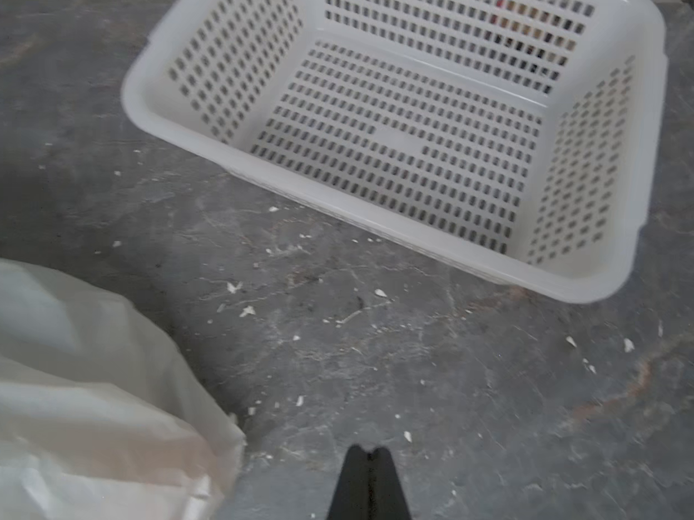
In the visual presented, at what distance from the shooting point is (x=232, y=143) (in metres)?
0.345

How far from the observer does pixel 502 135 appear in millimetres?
355

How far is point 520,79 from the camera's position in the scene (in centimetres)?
35.0

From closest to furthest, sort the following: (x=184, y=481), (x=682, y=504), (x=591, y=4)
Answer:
(x=184, y=481) → (x=682, y=504) → (x=591, y=4)

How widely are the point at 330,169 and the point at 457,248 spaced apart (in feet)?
0.552

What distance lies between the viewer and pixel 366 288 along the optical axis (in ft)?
1.033

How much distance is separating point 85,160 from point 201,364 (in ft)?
0.721

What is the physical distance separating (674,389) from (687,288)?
0.085 m

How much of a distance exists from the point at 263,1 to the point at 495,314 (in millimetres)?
324

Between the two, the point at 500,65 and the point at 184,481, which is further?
the point at 500,65

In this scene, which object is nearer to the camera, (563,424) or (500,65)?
(563,424)

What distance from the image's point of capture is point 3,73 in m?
0.412

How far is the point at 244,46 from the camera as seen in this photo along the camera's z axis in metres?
0.331

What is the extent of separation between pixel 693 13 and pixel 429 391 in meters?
0.533

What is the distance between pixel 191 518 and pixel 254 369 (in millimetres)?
108

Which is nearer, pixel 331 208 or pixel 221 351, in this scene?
pixel 331 208

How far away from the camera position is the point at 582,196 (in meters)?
0.260

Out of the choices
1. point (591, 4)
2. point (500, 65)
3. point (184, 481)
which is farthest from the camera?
point (500, 65)

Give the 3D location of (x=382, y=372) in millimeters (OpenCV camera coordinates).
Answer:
(28, 82, 292)

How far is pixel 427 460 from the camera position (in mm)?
270

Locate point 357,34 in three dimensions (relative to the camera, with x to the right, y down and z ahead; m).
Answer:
(0.013, -0.222, 0.389)

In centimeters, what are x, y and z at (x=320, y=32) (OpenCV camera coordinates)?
(-2.7, -22.7, 39.7)

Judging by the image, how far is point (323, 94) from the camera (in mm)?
375
